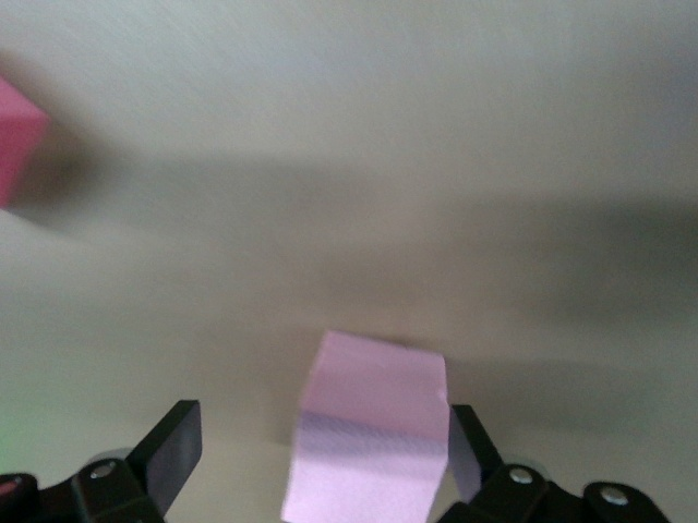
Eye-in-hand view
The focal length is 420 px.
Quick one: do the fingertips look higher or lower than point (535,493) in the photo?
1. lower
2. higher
2. higher
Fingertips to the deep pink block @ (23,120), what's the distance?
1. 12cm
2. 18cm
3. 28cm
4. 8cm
2. 18cm
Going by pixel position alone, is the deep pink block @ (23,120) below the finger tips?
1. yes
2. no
2. no
